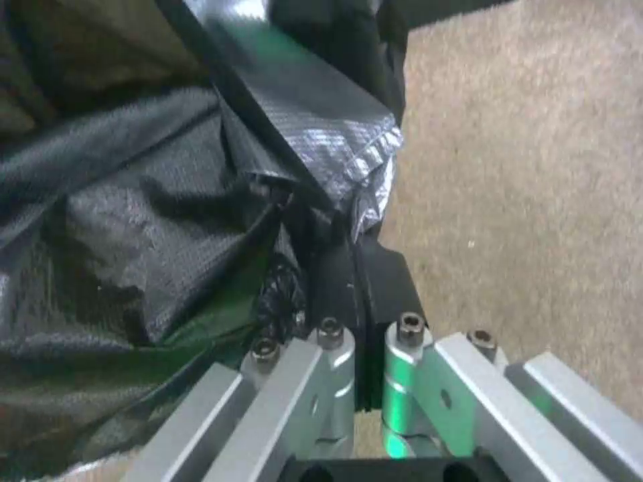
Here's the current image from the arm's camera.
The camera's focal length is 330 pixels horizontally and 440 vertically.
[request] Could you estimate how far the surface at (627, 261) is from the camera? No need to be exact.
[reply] The depth is 33 cm.
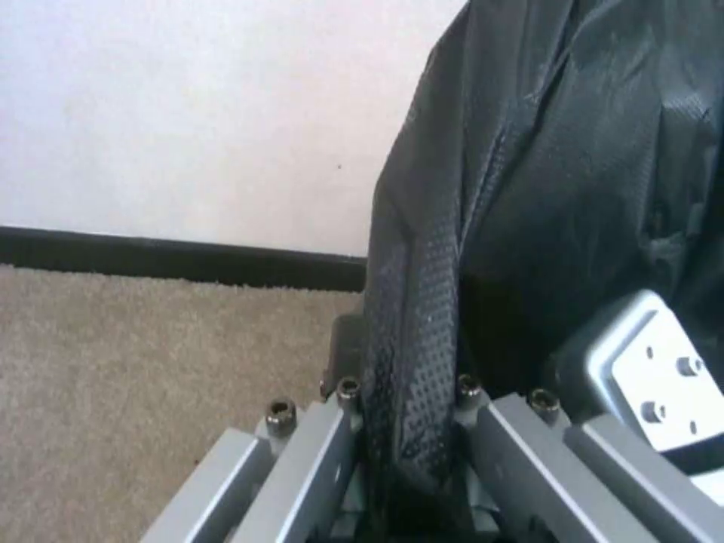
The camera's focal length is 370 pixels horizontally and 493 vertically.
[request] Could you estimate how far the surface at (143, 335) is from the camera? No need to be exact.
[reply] The depth is 48 cm.
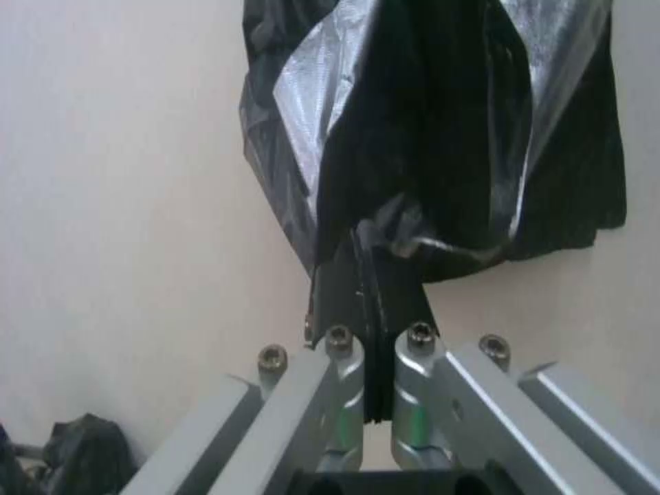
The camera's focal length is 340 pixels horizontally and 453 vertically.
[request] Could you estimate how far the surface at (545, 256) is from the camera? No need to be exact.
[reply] The depth is 35 cm.
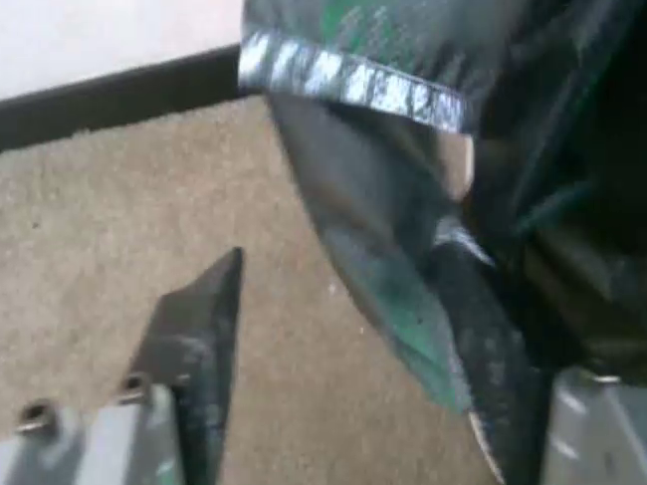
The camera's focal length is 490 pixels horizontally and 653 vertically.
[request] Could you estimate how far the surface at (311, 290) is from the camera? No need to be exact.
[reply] The depth is 43 cm.
